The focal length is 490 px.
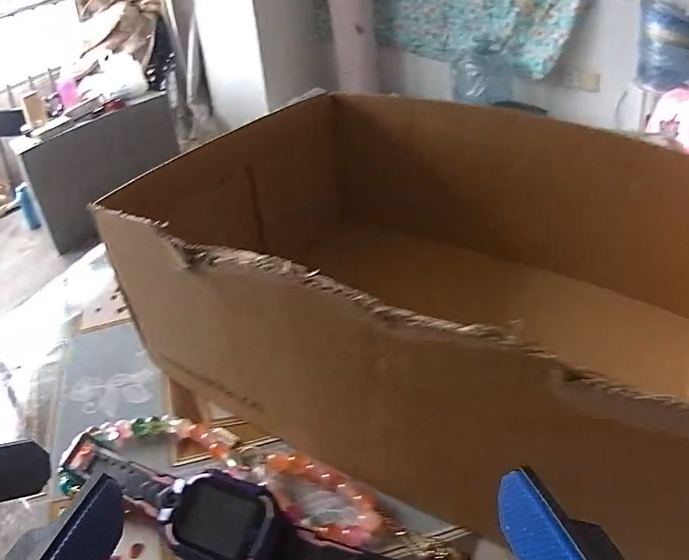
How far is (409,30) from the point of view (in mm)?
2052

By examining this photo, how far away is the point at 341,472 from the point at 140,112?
1.652m

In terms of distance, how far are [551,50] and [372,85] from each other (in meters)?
0.823

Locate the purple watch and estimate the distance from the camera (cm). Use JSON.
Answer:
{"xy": [223, 523], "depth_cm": 19.0}

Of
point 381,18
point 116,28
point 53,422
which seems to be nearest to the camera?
point 53,422

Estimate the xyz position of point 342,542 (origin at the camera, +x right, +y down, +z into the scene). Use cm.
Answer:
(0.0, 11.6, 19.6)

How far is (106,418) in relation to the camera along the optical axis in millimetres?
265

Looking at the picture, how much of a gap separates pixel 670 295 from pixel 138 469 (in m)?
0.355

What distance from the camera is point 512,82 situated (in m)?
1.948

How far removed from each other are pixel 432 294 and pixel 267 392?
15.4 centimetres

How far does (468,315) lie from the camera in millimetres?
314

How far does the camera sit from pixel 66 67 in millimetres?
1880

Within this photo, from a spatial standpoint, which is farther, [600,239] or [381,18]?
[381,18]

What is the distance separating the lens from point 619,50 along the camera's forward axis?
5.622ft

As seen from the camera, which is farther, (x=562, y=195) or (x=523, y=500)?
(x=562, y=195)

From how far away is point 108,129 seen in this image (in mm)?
1494

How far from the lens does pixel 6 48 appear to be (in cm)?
202.0

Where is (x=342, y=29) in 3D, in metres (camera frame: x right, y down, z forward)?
(0.004, -1.118, 1.979)
